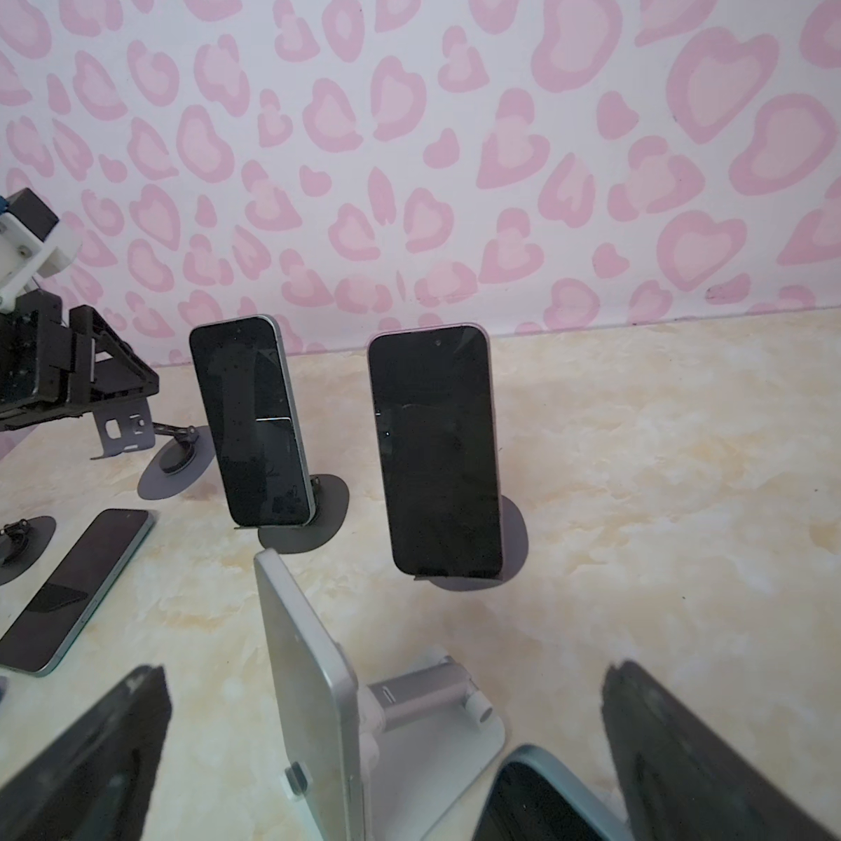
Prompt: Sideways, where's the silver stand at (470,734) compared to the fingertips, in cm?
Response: 5.1 centimeters right, roughly.

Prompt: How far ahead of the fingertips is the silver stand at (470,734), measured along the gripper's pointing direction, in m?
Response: Approx. 0.096 meters.

